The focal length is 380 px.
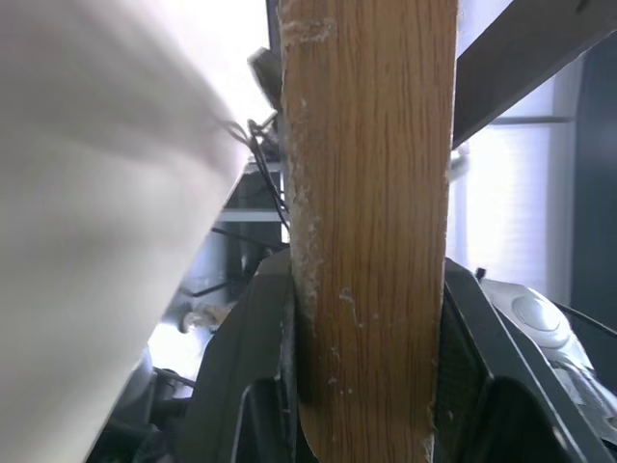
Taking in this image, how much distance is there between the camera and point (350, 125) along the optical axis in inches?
2.47

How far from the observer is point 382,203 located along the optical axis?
0.064 metres

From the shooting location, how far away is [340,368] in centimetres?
6.9

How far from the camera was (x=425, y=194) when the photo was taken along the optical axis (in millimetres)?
63

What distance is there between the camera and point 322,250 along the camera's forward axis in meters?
0.065

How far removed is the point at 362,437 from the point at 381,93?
0.063 metres

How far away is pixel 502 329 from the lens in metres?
0.062

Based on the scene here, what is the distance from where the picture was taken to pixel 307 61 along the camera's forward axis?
62 mm

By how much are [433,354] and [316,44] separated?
0.057m

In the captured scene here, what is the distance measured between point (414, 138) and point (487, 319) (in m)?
0.033

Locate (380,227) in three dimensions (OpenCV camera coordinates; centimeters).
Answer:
(1.2, -0.1, 6.4)

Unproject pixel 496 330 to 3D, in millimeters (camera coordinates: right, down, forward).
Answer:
(31, 16, 62)

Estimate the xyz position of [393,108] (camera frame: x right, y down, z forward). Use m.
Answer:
(0.014, -0.020, 0.062)

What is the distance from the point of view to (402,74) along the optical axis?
0.199 ft

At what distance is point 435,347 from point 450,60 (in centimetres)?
4.9

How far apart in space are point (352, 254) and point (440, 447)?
0.037m

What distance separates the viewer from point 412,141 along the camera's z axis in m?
0.062
